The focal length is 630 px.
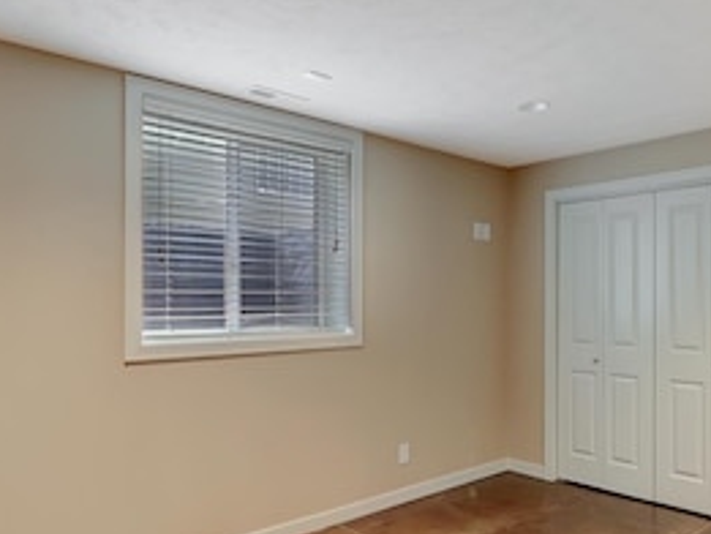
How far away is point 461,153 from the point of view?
4.37 m

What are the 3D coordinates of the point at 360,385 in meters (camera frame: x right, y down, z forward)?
(0.09, 0.75, 3.88)

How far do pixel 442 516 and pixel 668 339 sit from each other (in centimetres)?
181

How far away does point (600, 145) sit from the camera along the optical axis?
396cm

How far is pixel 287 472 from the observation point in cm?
355

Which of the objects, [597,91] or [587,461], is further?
[587,461]

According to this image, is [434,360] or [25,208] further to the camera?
[434,360]

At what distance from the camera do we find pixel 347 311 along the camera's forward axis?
389 centimetres

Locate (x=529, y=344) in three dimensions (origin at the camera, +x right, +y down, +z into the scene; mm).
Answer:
(1359, 597, 4521)

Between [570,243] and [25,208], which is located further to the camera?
[570,243]

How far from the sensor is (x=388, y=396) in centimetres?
400

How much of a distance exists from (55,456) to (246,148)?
174 centimetres

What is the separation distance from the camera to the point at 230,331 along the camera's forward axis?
3.49 meters

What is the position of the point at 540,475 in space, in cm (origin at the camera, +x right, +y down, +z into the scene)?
(141, 156, 438)

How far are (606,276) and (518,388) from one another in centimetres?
111

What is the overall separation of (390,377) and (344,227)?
1.00 metres

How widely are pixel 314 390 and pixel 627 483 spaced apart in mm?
2175

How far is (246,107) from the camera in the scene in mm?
3506

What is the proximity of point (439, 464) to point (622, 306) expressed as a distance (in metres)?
1.66

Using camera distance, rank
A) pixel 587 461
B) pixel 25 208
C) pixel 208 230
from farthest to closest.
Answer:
pixel 587 461 > pixel 208 230 > pixel 25 208

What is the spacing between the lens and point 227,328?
3.49m

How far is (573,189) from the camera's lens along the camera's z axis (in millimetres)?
4247

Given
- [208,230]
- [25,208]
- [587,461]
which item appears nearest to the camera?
[25,208]
